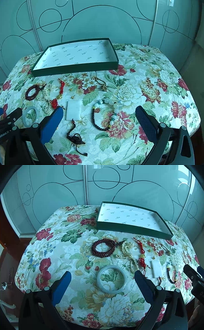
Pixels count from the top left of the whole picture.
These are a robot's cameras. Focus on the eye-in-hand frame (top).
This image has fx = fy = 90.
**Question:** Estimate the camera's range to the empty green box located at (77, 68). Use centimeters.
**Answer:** Looks like 27.6 centimetres.

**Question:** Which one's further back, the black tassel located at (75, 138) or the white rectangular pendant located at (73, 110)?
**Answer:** the white rectangular pendant

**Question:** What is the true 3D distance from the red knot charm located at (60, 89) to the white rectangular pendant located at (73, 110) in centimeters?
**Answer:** Roughly 8.0 centimetres in a straight line.

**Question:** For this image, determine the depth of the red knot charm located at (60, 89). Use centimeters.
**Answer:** Looks like 23.6 centimetres.

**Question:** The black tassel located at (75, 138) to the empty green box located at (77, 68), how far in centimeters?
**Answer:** Roughly 20.9 centimetres.

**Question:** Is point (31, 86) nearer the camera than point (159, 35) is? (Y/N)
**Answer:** Y.

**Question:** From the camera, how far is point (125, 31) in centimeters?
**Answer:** I'd estimate 43.3 centimetres.

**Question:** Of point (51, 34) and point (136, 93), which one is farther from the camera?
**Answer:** Point (51, 34) lies farther out.

